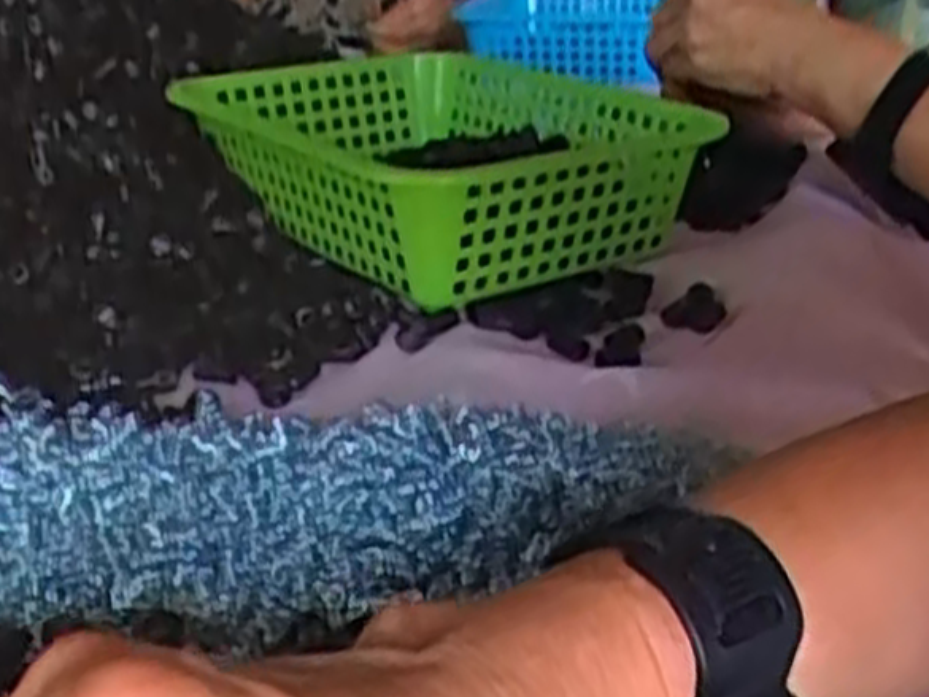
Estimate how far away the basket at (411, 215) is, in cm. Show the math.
Endpoints: (203, 132), (727, 132)
True size: about 31.4 cm
Size in the image = 727 - 203 = 524 px
Focal length: about 1260 px
Distance = focal length * true size / size in the image = 1260 * 31.4 / 524 = 75.5 cm
